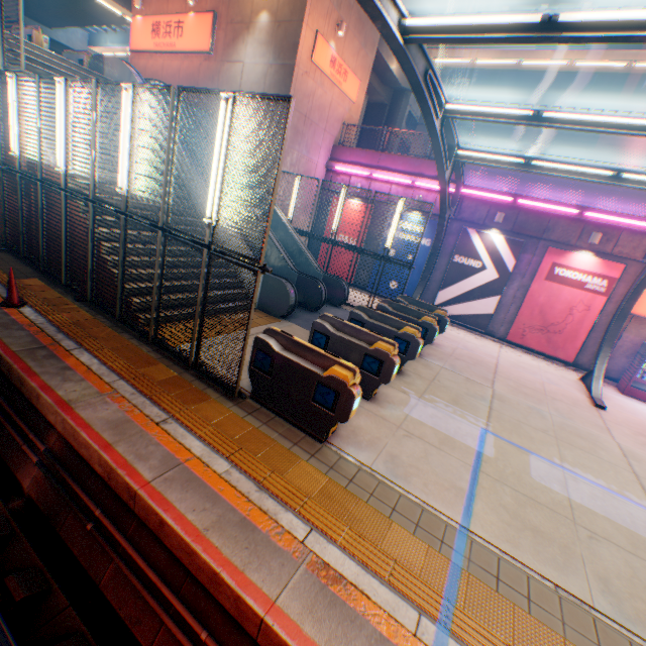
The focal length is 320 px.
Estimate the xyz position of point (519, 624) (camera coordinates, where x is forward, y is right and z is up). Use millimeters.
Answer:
(3479, 2114, -3245)

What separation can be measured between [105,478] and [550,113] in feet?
36.9

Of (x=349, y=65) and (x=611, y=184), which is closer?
(x=611, y=184)

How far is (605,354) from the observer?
1177 centimetres

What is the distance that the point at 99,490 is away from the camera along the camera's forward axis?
432 centimetres

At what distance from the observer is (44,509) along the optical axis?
4.54 meters

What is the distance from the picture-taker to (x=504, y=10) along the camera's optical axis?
16156 mm

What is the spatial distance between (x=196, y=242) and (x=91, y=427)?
3398mm

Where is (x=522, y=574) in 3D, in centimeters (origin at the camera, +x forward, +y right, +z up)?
(405, 250, -316)

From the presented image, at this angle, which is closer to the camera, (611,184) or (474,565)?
(474,565)

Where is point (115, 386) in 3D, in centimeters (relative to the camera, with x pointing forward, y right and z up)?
(547, -351, -107)

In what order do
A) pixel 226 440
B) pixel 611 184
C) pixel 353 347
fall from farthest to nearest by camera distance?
pixel 611 184
pixel 353 347
pixel 226 440

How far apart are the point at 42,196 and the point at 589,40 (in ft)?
38.9

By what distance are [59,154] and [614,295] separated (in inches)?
736

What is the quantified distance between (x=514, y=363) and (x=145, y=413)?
1267cm

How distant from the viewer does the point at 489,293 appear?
1493 cm

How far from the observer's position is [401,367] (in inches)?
354

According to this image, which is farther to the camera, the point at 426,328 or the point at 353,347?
the point at 426,328

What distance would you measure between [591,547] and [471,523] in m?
1.88

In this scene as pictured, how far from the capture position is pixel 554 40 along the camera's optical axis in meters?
4.80

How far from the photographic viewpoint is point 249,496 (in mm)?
4129

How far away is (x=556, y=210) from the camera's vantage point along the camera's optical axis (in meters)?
12.6

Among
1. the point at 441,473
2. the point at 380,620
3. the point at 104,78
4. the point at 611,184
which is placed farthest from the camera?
the point at 104,78
